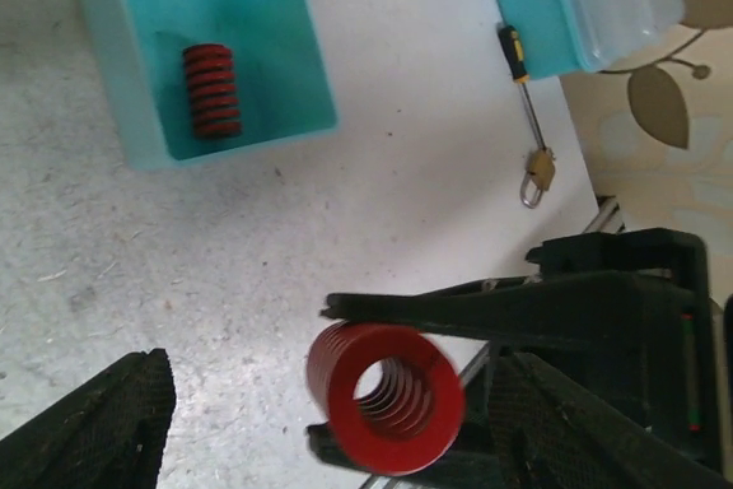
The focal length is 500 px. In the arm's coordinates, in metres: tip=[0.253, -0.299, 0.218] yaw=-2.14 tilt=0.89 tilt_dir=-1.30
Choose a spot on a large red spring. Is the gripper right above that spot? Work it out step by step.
Large red spring: at (397, 429)
Spot straight below the gripper: (86, 325)
Offset right in the image ~ 0.026 m
Offset up in the image ~ -0.014 m
Image right, in the arm's axes = (cos(yaw), sin(yaw)) = (cos(-2.14), sin(-2.14)) = (-0.539, -0.842)
Image up, in the arm's axes = (-sin(yaw), cos(yaw)) = (0.842, -0.539)
Move = offset right * image right + offset up * image up = 0.026 * (-0.539, -0.842) + (-0.014) * (0.842, -0.539) = (-0.026, -0.014) m
Target = tip + move = (0.253, -0.299) + (-0.026, -0.014) = (0.227, -0.313) m
Length of the move = sqrt((-0.026)**2 + (-0.014)**2) = 0.030 m
Lined up (within 0.02 m)? 0.030 >= 0.02, so no
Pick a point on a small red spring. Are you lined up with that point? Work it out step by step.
Small red spring: at (208, 61)
Spot straight below the gripper: (86, 325)
Offset right in the image ~ 0.048 m
Offset up in the image ~ 0.148 m
Image right, in the arm's axes = (cos(yaw), sin(yaw)) = (cos(-2.14), sin(-2.14)) = (-0.539, -0.842)
Image up, in the arm's axes = (-sin(yaw), cos(yaw)) = (0.842, -0.539)
Move = offset right * image right + offset up * image up = 0.048 * (-0.539, -0.842) + 0.148 * (0.842, -0.539) = (0.099, -0.120) m
Target = tip + move = (0.253, -0.299) + (0.099, -0.120) = (0.352, -0.419) m
Length of the move = sqrt(0.099**2 + (-0.120)**2) = 0.156 m
Lined up (within 0.02 m)? 0.156 >= 0.02, so no
